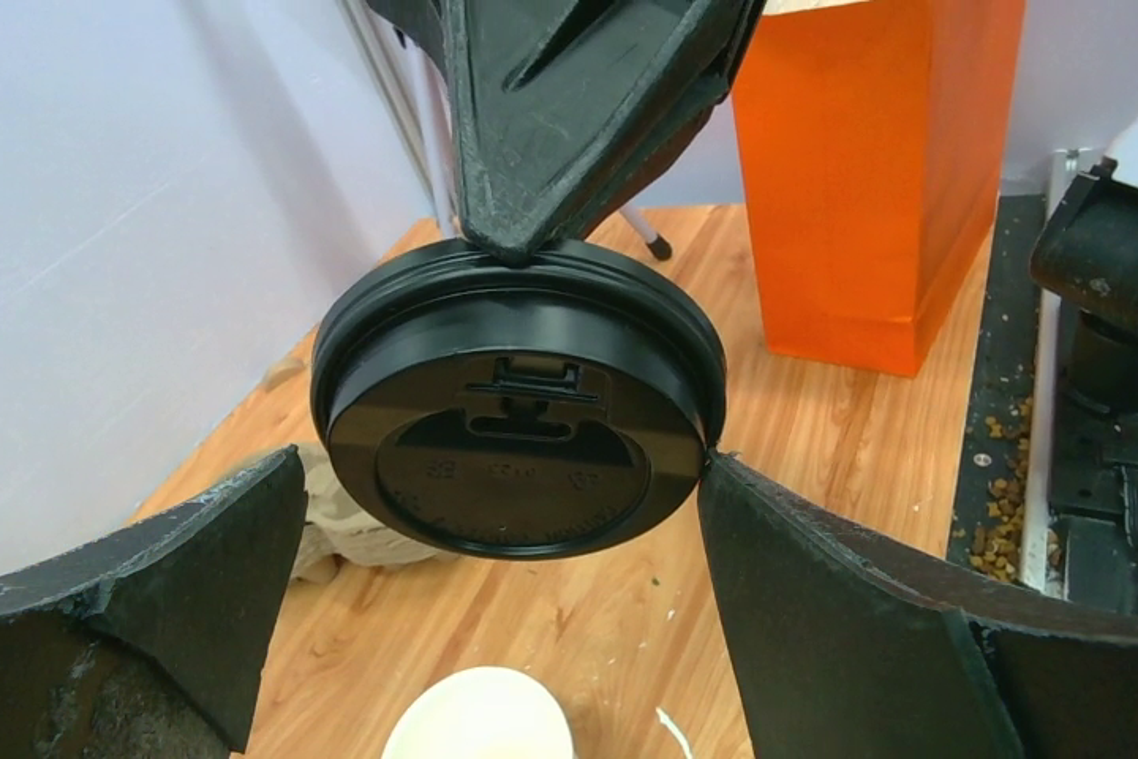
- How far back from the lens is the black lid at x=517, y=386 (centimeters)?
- 12.4 cm
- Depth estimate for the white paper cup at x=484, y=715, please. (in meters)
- 0.320 m
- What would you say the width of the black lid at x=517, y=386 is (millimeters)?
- 82 mm
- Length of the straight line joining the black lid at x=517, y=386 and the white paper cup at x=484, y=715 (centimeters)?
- 25.1 cm
